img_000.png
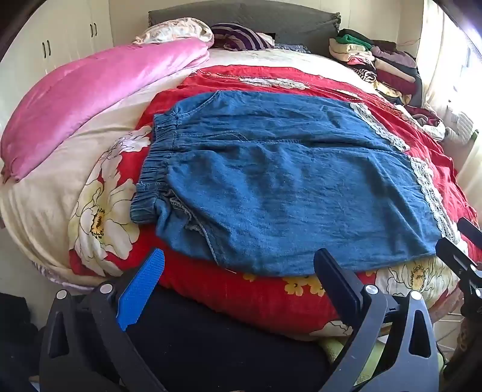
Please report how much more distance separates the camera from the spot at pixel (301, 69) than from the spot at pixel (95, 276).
52.2 centimeters.
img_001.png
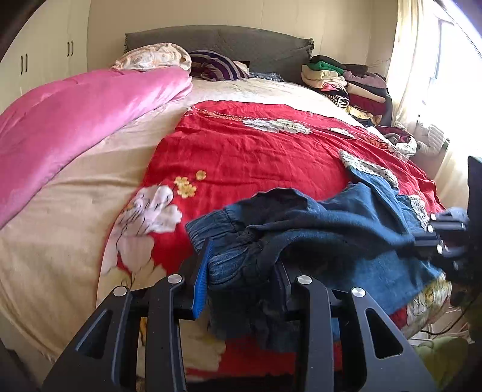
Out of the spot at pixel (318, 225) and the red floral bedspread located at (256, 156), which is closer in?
The spot at pixel (318, 225).
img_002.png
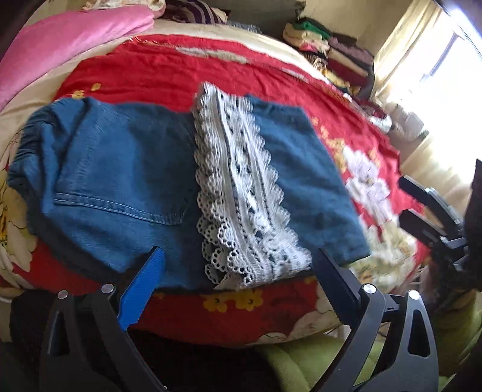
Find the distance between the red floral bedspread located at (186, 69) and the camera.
25.3 centimeters.
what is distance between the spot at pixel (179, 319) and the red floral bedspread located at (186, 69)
34.7 centimeters.
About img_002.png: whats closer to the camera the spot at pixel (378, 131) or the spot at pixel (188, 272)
The spot at pixel (188, 272).
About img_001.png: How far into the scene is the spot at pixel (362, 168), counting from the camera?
34.2 centimeters.
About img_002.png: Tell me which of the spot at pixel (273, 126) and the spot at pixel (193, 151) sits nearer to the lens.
The spot at pixel (193, 151).
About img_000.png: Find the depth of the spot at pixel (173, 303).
15.5 centimeters.
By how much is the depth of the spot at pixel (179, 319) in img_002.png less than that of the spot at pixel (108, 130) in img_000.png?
21.0 centimeters.
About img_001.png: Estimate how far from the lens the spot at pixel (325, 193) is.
29.0 centimeters.
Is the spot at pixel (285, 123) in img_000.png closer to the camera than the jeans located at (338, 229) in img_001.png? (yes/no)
No.
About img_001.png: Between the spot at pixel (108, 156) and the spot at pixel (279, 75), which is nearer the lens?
The spot at pixel (108, 156).
